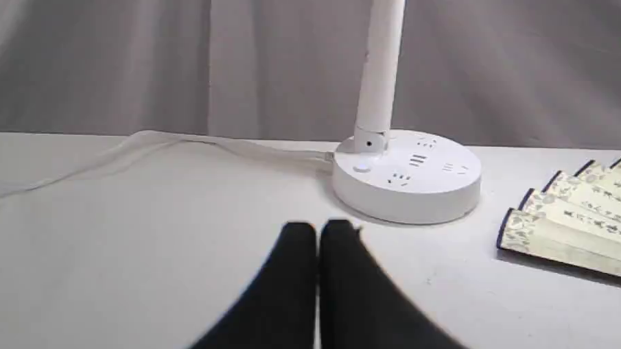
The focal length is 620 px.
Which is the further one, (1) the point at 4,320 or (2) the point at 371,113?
(2) the point at 371,113

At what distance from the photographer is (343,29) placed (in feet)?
4.553

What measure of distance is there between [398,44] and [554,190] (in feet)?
0.696

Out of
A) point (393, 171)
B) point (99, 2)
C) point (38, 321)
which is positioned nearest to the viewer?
point (38, 321)

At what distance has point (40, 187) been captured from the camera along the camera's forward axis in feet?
1.998

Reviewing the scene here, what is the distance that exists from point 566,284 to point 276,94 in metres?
1.027

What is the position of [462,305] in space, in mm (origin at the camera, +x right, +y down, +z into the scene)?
(112, 96, 470)

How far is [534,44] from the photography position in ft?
4.900

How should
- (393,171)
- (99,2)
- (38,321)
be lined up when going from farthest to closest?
1. (99,2)
2. (393,171)
3. (38,321)

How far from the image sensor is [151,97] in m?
1.456

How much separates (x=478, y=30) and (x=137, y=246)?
3.875 ft

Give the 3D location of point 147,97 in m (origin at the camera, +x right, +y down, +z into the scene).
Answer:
(-0.386, -0.182, 1.457)

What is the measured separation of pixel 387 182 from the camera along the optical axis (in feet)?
1.874

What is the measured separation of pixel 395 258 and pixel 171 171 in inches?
10.33

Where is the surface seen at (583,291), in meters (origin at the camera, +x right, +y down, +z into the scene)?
(0.210, 0.089, 0.490)

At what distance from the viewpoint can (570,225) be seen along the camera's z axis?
0.555 metres

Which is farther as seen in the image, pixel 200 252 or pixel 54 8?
pixel 54 8

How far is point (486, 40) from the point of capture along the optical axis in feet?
4.899

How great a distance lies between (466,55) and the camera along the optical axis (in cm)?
150.7

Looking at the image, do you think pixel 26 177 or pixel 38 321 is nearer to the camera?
pixel 38 321

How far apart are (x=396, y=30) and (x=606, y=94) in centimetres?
116.9

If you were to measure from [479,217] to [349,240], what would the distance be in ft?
1.641

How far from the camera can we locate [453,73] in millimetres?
1524
